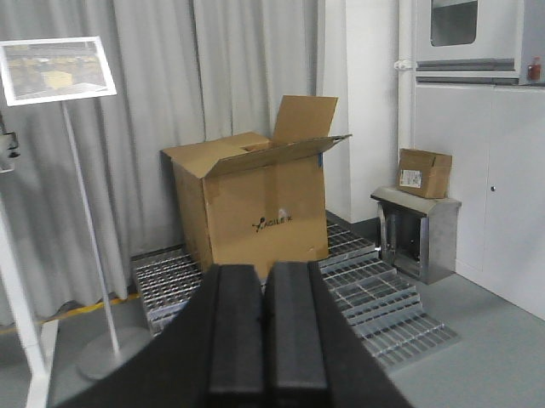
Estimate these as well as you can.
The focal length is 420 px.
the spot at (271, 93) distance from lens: 2.02 meters.
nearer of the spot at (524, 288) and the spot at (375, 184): The spot at (524, 288).
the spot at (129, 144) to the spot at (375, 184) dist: 1.30 meters.
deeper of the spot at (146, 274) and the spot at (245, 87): The spot at (245, 87).
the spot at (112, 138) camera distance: 1.84 meters.
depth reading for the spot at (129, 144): 1.92 meters.
